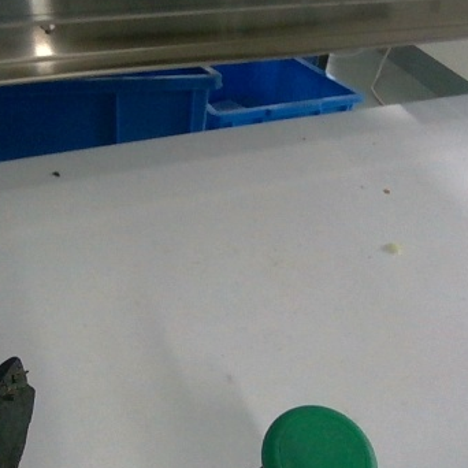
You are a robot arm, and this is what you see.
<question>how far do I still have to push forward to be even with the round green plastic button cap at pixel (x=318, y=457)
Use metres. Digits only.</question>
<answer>0.047</answer>
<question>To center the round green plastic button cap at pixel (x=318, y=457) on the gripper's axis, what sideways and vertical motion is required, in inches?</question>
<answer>1.0 right, 3.0 down</answer>
